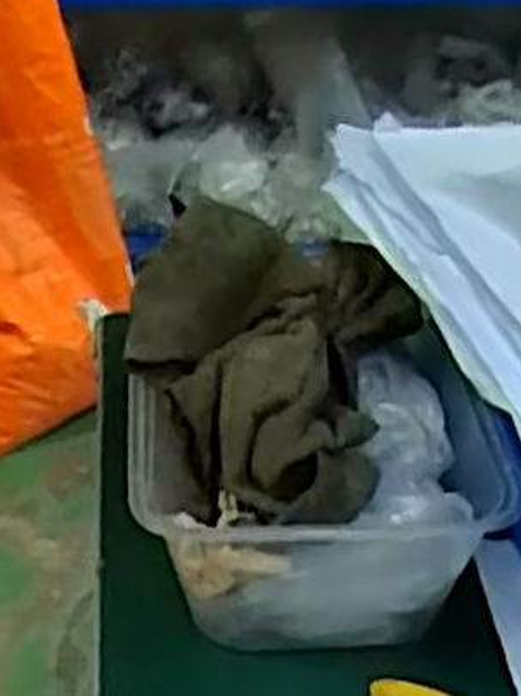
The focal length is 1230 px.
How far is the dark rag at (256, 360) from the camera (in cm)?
40.1
